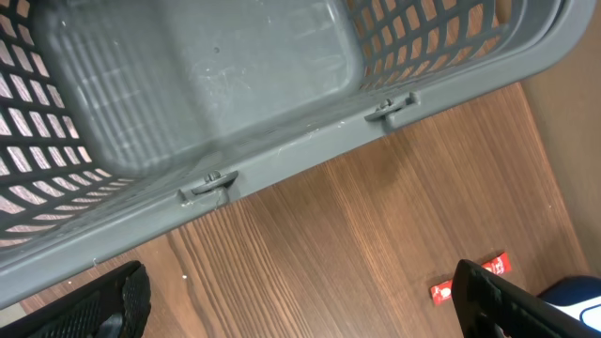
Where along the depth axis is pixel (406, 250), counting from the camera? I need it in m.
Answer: roughly 0.480 m
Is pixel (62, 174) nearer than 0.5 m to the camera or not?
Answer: yes
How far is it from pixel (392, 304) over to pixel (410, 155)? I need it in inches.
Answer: roughly 9.3 in
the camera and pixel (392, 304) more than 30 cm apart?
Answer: yes
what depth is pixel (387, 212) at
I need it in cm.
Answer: roughly 47.1 cm
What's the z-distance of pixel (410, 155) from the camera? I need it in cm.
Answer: roughly 47.8 cm
